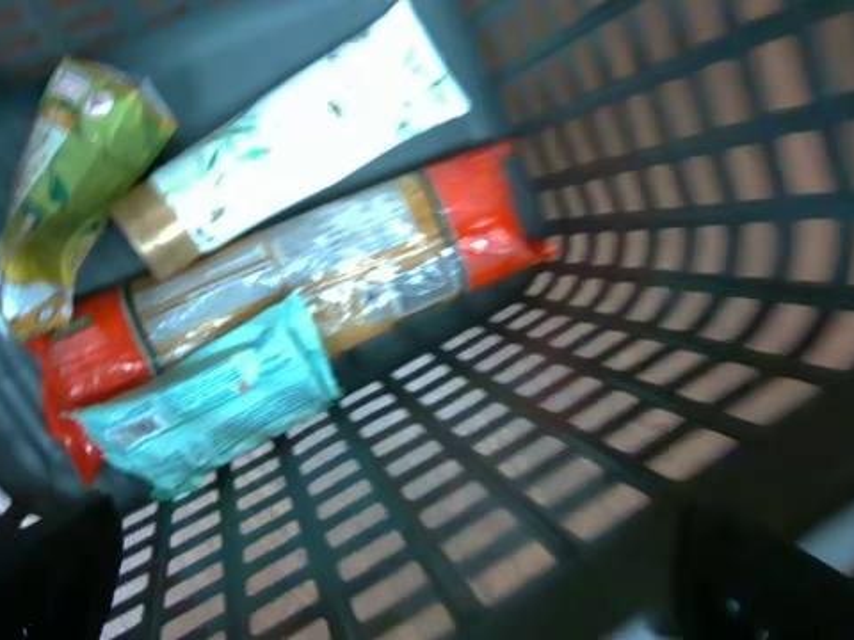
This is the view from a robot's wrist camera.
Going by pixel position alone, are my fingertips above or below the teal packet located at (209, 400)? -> Below.
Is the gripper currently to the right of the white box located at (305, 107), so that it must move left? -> Yes.
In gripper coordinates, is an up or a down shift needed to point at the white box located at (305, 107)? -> Up.
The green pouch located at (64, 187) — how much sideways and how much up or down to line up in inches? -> Left 5.9 inches, up 0.4 inches.
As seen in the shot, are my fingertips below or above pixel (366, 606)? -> Above.
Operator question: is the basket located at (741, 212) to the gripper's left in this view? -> No.
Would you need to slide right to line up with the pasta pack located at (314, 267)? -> No.
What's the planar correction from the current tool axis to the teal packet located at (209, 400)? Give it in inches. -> Left 3.6 inches, down 3.8 inches.
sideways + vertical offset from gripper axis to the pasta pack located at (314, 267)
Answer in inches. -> Left 1.6 inches, down 1.7 inches.
